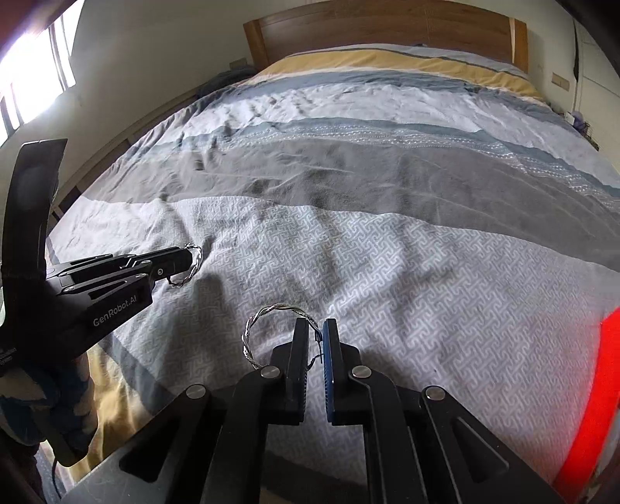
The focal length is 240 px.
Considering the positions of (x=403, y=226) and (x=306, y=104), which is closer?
(x=403, y=226)

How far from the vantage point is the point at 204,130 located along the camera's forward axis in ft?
1.646

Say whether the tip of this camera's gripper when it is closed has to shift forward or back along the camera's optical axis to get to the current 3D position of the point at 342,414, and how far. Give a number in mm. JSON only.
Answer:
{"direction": "back", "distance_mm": 65}

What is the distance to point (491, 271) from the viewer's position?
13.5 cm

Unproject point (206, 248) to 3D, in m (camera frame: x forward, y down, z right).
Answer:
(0.201, -0.014, -0.099)

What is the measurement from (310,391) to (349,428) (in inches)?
1.21

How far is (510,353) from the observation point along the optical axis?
100mm

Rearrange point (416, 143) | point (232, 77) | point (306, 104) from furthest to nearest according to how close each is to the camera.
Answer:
point (232, 77) > point (306, 104) > point (416, 143)

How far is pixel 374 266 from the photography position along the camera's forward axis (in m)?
0.158

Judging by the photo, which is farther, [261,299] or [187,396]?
[261,299]

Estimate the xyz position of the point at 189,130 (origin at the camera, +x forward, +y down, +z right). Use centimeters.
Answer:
(56.1, -40.2, -37.9)

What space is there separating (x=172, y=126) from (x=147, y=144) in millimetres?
136

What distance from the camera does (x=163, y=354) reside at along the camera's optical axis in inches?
5.56

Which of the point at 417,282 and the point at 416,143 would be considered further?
the point at 416,143

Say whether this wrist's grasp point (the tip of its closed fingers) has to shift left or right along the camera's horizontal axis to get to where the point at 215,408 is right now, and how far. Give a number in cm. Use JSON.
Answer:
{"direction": "left", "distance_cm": 3.3}

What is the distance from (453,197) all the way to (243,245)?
19.1 cm

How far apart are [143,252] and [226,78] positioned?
1.755 m

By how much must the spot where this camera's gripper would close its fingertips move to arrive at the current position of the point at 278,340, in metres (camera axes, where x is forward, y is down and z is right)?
(0.012, 0.010, -0.024)

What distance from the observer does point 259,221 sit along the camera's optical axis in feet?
0.676

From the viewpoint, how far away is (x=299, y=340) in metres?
0.100

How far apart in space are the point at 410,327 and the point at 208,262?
0.164 metres

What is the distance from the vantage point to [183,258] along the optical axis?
168 mm

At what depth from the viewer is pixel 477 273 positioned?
13.6 cm

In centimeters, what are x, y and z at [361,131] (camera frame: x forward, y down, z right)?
(30.8, -19.5, 6.7)

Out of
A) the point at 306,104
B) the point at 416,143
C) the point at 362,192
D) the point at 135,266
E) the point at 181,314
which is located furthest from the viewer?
the point at 306,104

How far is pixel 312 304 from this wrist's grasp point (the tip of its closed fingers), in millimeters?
25

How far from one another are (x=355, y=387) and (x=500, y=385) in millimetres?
97
